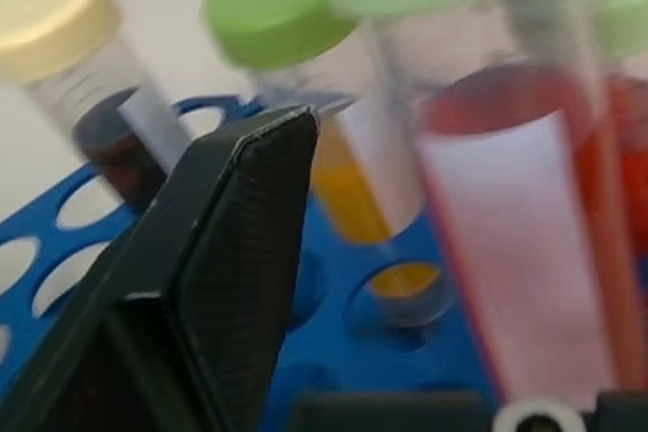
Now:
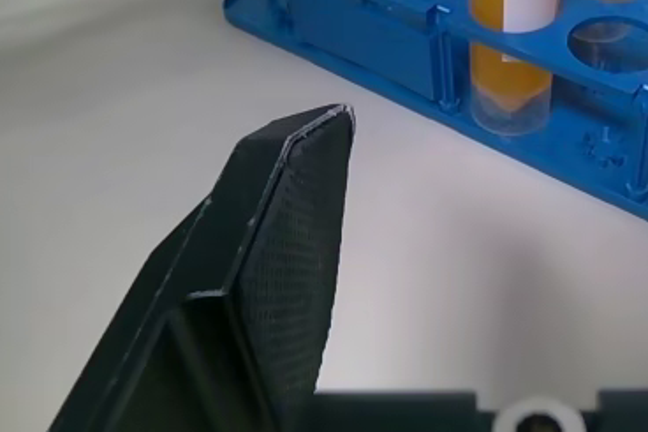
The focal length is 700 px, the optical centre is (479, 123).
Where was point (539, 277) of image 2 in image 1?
out of view
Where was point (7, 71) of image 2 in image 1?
out of view
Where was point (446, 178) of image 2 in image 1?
out of view
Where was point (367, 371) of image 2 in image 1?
out of view
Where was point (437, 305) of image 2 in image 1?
out of view
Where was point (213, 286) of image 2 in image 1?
on the gripper
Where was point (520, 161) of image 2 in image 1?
out of view
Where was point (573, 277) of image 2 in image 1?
out of view
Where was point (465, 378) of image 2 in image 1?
out of view
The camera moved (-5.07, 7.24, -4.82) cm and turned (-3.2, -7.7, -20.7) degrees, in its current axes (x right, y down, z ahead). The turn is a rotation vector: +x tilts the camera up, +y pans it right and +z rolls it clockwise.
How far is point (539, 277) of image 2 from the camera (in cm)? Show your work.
Match in image 1: out of view, so can't triangulate
Depth by eye: about 19.1 cm
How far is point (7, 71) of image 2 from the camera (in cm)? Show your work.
Match in image 1: out of view, so can't triangulate
Depth by eye: about 26.0 cm
